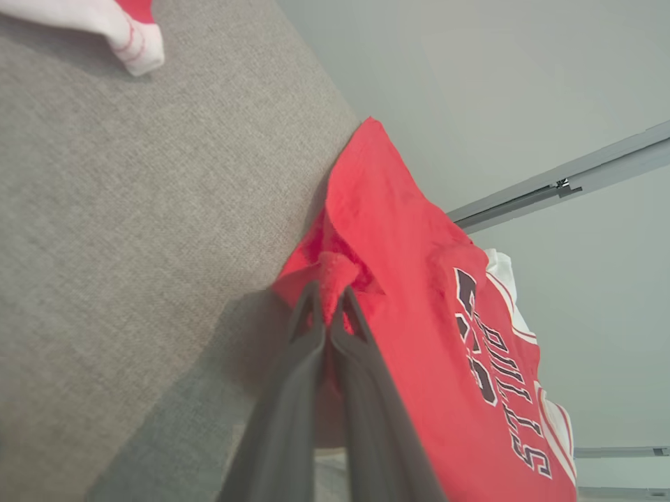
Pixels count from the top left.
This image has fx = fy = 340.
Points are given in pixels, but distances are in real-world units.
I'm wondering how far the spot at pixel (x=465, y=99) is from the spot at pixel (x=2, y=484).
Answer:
About 23.7in.
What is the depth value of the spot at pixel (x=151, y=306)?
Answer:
The depth is 4.2in.
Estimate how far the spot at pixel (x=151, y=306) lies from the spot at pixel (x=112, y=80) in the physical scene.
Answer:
I get 3.2in.
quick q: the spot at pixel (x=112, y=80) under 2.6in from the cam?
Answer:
No
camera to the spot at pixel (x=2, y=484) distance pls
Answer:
Approximately 2.7in.
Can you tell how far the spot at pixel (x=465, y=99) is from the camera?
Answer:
20.7in or so.
